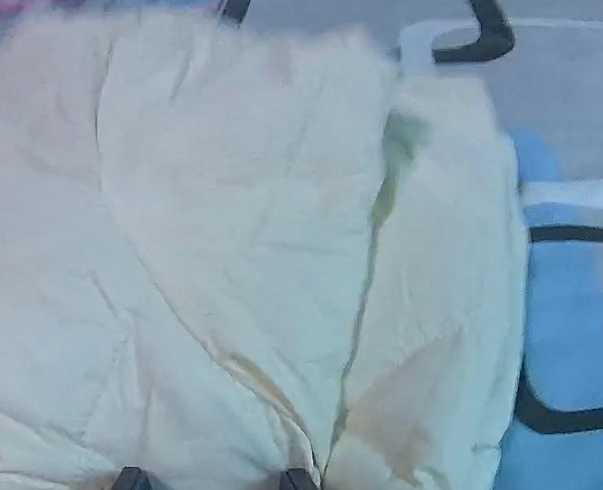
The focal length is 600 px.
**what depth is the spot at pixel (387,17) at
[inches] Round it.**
21

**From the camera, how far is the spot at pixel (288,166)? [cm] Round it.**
20

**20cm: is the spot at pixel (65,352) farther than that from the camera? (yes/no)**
no

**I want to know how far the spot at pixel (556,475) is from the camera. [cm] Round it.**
21

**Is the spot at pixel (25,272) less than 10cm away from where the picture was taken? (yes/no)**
no

